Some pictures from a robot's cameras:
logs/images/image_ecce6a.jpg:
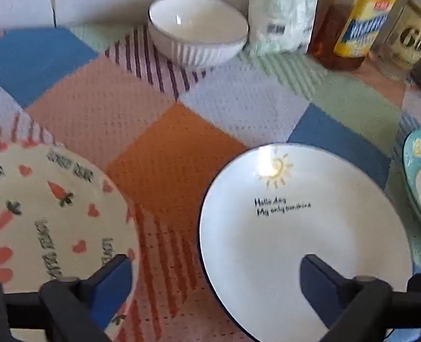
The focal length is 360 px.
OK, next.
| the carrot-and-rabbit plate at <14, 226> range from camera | 0.268 meters |
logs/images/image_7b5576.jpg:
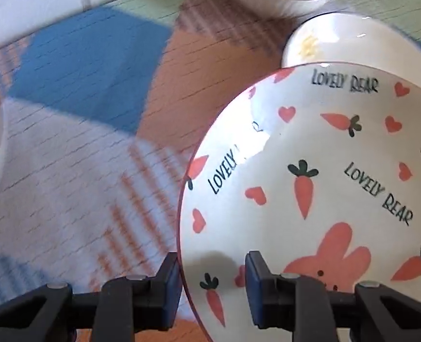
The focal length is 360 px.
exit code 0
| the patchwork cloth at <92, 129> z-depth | 0.287 meters |
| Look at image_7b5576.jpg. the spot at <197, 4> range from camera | 0.347 meters |
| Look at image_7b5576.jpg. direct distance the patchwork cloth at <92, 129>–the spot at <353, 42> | 0.273 meters |
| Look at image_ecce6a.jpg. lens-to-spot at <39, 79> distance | 0.376 meters |
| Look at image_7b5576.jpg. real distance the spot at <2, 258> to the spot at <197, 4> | 0.299 meters |
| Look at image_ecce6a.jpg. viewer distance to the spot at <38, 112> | 0.349 meters |
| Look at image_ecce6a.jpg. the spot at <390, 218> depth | 0.324 meters |
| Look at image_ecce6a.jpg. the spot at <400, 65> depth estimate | 0.518 meters |
